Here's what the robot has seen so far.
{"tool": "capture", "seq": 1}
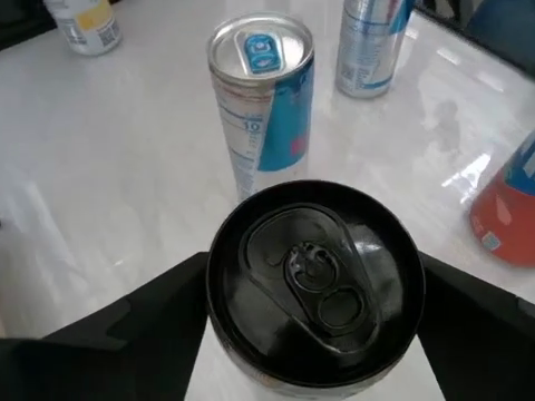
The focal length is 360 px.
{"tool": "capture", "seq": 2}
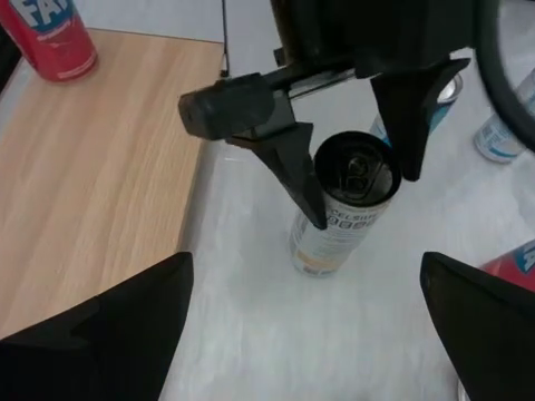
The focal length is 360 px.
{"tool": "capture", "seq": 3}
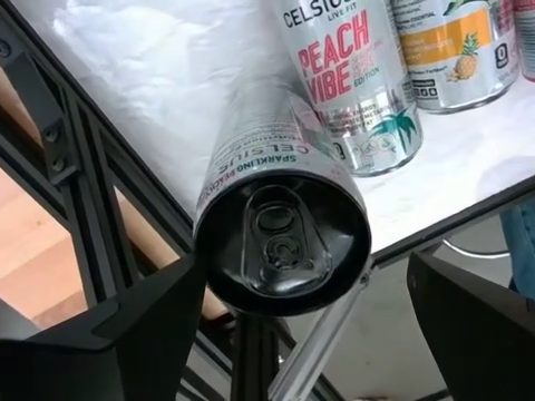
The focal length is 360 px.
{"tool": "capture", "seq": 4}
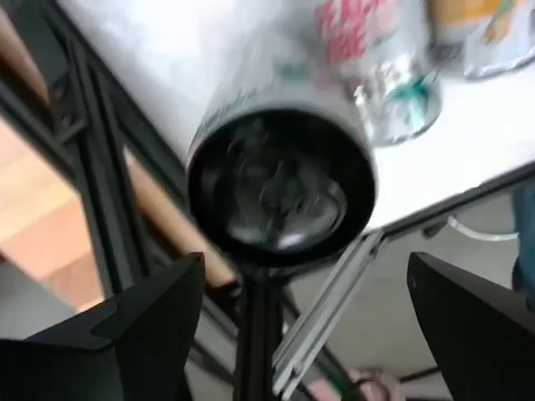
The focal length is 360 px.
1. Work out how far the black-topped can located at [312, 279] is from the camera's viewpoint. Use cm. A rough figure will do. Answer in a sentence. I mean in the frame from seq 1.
Relative to the camera, the black-topped can located at [312, 279] sits at a depth of 9 cm.
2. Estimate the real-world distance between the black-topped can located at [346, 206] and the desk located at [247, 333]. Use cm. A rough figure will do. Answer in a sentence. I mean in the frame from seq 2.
The black-topped can located at [346, 206] and the desk located at [247, 333] sit about 17 cm from each other.
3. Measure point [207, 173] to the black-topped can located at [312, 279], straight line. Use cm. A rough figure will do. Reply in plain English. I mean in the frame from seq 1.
Straight-line distance, point [207, 173] to the black-topped can located at [312, 279]: 22 cm.
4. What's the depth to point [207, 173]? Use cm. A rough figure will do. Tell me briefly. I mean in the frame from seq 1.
In camera coordinates, point [207, 173] has a depth of 30 cm.
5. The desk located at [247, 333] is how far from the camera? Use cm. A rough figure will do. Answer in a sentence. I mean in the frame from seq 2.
The range from the camera to the desk located at [247, 333] is 32 cm.
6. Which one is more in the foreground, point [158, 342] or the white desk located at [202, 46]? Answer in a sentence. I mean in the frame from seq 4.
Of point [158, 342] and the white desk located at [202, 46], the lower depth value goes to point [158, 342].
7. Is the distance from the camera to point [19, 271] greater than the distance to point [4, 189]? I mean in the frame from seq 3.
yes
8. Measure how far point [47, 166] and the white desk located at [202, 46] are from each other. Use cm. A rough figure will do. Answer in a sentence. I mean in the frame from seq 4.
The estimated distance from the white desk located at [202, 46] to point [47, 166] is 15 cm.
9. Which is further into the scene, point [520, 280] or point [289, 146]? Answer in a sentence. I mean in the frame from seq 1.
Measured from the camera, the farther of point [520, 280] and point [289, 146] is point [520, 280].
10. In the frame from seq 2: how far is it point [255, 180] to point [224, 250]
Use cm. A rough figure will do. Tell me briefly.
The distance from point [255, 180] to point [224, 250] is 8 cm.
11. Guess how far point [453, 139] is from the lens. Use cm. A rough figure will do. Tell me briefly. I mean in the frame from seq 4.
Point [453, 139] sits 27 cm from the camera.
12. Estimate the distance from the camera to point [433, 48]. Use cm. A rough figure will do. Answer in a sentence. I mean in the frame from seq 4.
Relative to the camera, point [433, 48] sits at a depth of 19 cm.
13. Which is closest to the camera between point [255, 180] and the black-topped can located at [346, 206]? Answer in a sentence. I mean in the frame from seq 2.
Comparing how far point [255, 180] and the black-topped can located at [346, 206] are from the camera, the nearer is the black-topped can located at [346, 206].
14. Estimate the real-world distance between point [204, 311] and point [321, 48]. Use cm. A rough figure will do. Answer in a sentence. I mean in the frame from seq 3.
The direct distance between point [204, 311] and point [321, 48] works out to 27 cm.
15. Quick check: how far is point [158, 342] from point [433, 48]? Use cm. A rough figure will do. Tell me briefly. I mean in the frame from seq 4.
Point [158, 342] and point [433, 48] are 19 cm apart.
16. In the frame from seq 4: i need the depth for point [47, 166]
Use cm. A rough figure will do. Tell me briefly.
Point [47, 166] lies at roughly 28 cm from the camera.
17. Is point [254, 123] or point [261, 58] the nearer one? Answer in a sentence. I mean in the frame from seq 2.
Of point [254, 123] and point [261, 58], the lower depth value goes to point [254, 123].
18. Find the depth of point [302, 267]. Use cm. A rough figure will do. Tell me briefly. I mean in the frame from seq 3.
The depth of point [302, 267] is 11 cm.
